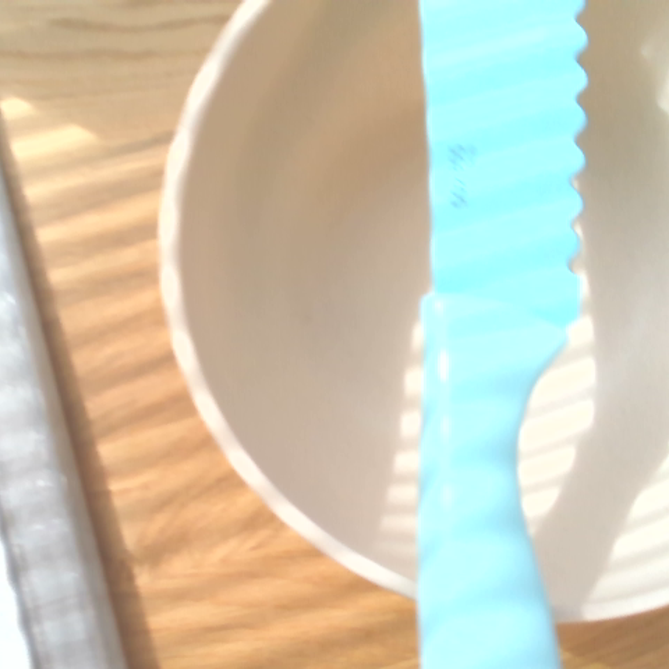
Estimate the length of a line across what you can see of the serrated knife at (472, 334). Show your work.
Real size ≈ 3.1 cm
Endpoints: (422, 334), (566, 334)
Size in pixels = 566 - 422 = 144 px
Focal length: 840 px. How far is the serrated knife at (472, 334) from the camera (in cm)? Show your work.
Depth = focal length · real size / size in pixels = 840 · 3.1 / 144 = 18.1 cm
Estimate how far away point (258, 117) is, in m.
0.233
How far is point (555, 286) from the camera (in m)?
0.188
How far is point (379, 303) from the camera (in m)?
0.282
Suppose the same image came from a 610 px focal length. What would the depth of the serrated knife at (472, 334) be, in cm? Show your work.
Depth = focal length · real size / size in pixels = 610 · 3.1 / 144 = 13.1 cm
